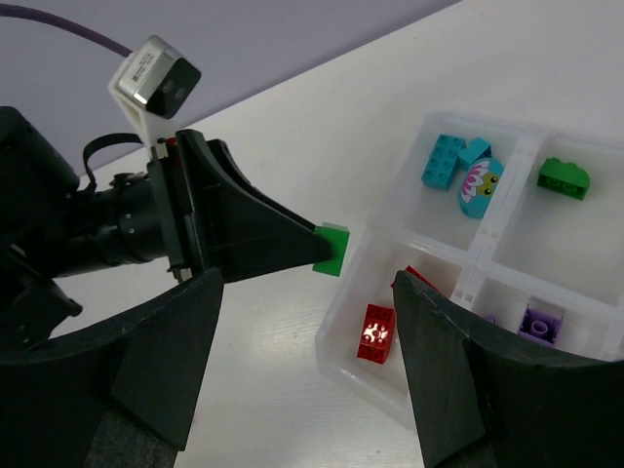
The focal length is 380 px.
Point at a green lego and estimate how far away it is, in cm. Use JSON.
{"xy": [564, 177], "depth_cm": 38.5}
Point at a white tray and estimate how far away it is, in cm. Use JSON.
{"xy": [544, 248], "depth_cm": 40.2}
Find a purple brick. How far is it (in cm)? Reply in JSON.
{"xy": [540, 327], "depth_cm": 35.3}
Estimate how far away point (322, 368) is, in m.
0.474
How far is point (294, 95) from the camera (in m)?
0.621
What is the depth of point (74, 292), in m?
0.734
